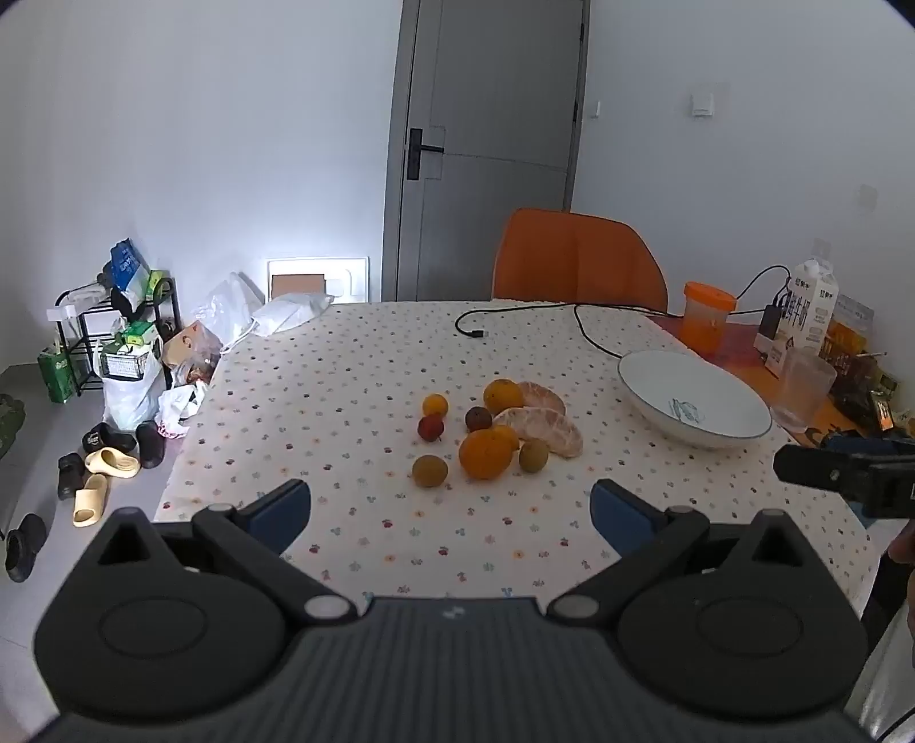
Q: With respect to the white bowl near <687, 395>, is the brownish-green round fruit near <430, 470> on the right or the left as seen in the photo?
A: left
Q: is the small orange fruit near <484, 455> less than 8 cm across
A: yes
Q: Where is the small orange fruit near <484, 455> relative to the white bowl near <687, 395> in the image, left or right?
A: left
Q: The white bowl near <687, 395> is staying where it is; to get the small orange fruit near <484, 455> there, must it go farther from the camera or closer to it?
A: farther
